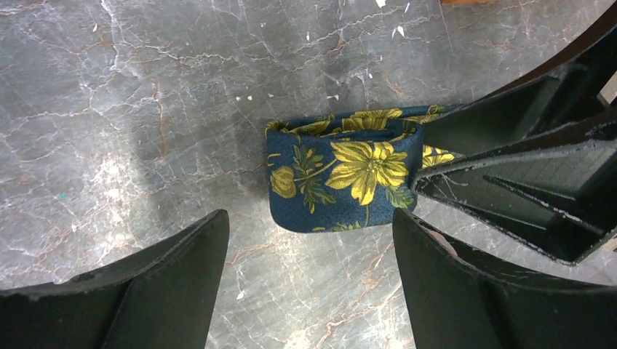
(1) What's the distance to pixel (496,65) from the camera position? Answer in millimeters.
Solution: Approximately 276 mm
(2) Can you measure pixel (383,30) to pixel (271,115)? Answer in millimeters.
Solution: Approximately 104 mm
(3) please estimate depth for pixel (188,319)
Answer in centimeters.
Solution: Approximately 9.9 cm
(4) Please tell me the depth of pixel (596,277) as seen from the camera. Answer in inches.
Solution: Approximately 16.2 in
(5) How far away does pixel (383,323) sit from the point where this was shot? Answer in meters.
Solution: Approximately 0.272 m
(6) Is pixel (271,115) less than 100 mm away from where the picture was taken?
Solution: No
